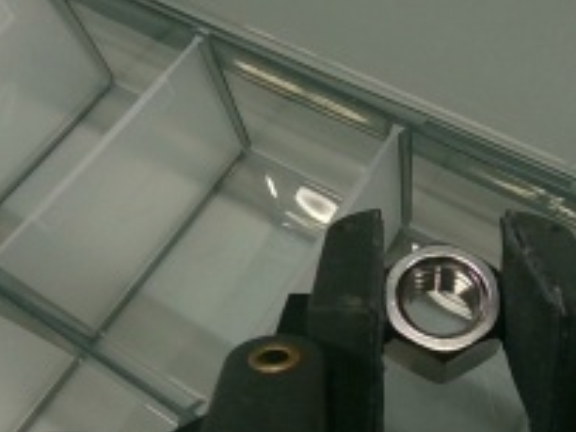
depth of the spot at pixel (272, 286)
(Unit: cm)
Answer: 14.9 cm
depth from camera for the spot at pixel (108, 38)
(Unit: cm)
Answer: 17.2 cm
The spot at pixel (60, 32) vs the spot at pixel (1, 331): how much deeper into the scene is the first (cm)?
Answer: 4.1 cm
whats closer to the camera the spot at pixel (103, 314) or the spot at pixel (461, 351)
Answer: the spot at pixel (461, 351)
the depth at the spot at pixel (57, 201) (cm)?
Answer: 12.2 cm
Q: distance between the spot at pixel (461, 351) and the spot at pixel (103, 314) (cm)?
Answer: 9.1 cm
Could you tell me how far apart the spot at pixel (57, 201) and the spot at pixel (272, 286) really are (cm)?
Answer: 5.1 cm
